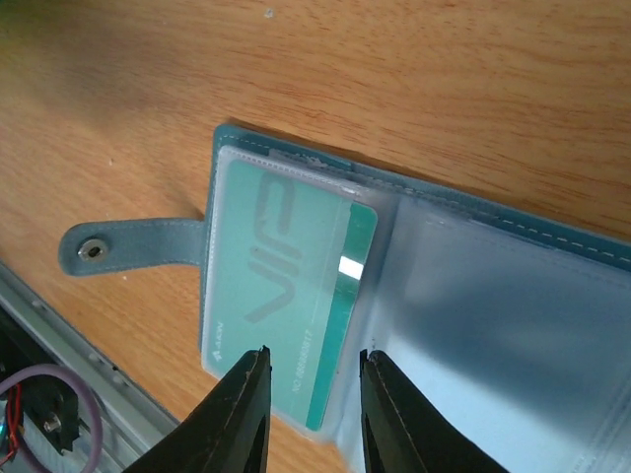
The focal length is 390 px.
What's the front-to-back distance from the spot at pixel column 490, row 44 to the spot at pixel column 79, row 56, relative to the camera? 9.4 cm.
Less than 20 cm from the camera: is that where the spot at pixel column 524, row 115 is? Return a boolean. True
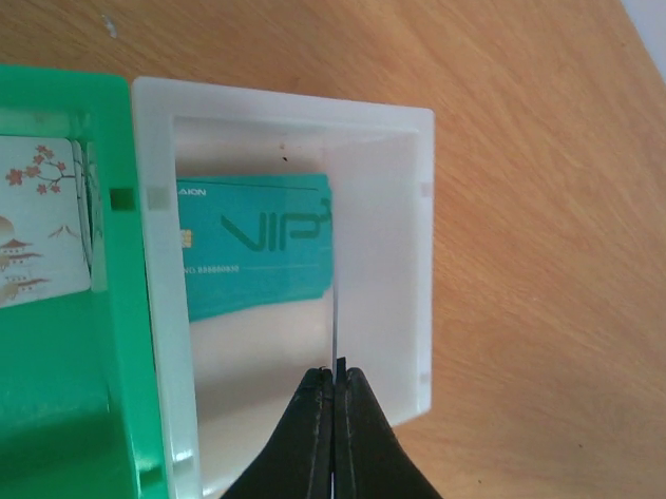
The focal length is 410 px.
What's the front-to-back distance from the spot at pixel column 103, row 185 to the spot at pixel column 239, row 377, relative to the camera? 11.1 cm.
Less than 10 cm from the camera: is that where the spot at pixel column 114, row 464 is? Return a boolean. False
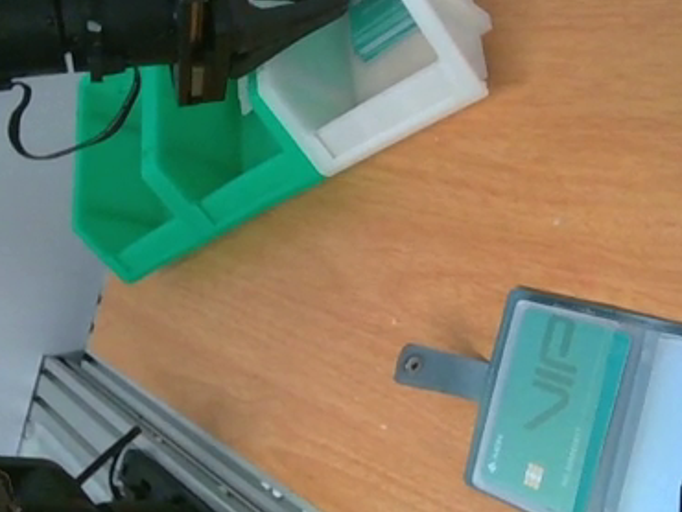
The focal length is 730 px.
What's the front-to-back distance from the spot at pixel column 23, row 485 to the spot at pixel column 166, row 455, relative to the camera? 13.3 cm.
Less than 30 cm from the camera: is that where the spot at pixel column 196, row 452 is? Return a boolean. False
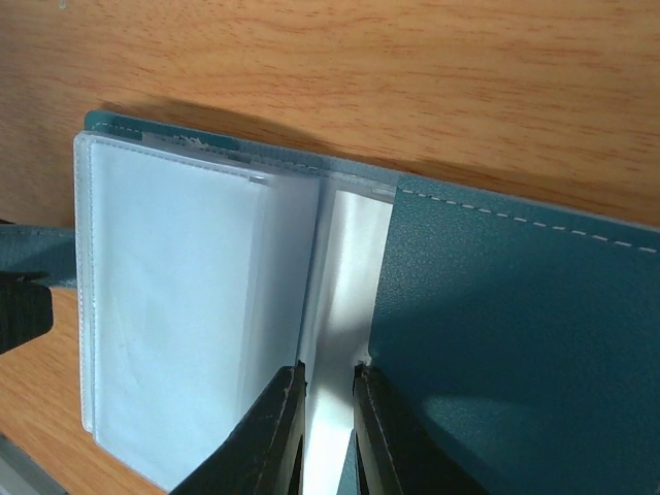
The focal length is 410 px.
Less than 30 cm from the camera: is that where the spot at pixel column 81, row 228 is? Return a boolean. True
